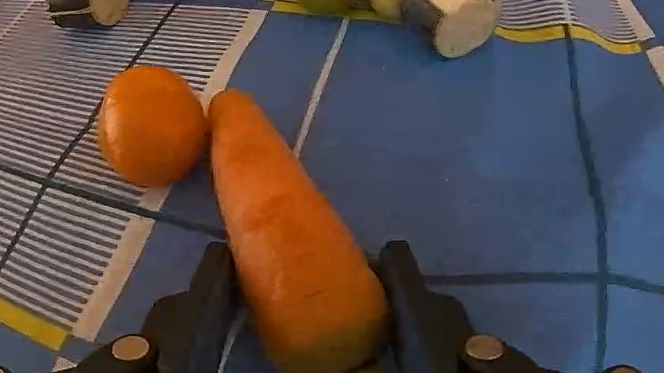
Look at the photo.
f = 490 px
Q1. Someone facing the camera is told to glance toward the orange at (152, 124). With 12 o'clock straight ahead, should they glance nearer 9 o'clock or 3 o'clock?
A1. 3 o'clock

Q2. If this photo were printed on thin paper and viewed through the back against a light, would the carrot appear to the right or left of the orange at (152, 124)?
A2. left

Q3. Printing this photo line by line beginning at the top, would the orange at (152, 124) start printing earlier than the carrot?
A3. yes

